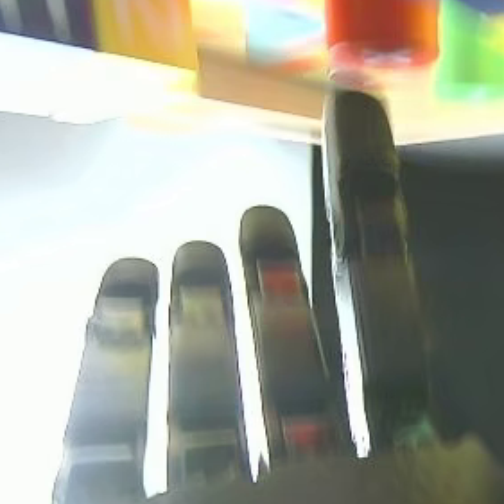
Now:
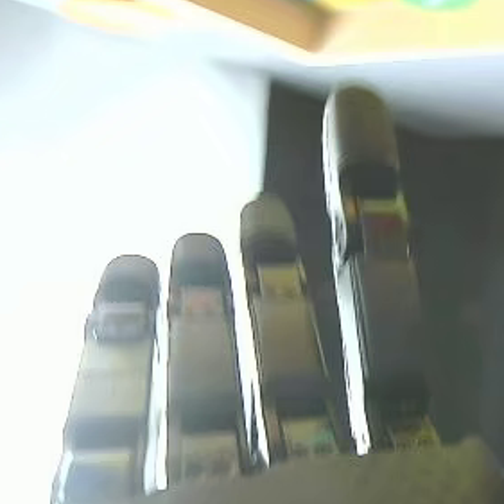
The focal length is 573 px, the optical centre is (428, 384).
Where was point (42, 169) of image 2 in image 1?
[107, 253]
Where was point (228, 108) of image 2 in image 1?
[276, 176]
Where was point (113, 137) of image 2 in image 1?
[171, 216]
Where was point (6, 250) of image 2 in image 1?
[78, 332]
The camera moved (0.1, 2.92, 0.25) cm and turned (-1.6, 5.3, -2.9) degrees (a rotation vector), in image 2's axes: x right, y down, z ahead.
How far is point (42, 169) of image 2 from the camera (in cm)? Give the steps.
In image 1: (107, 253)
Lens distortion: too large to triangulate
Depth ≈ 38.6 cm
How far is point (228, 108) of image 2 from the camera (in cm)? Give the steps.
In image 1: (276, 176)
Lens distortion: too large to triangulate
Depth ≈ 46.6 cm
